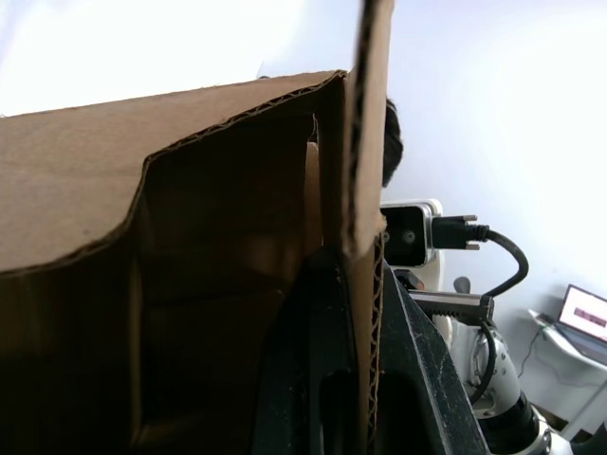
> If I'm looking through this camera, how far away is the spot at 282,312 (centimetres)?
approx. 7.0 cm
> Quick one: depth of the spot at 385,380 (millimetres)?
approx. 63 mm
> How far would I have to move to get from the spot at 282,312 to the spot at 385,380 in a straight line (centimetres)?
approx. 2.2 cm
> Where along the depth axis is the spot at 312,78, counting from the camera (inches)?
approx. 2.7 in
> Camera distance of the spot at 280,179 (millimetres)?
approx. 126 mm
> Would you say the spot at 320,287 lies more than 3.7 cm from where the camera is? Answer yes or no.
yes
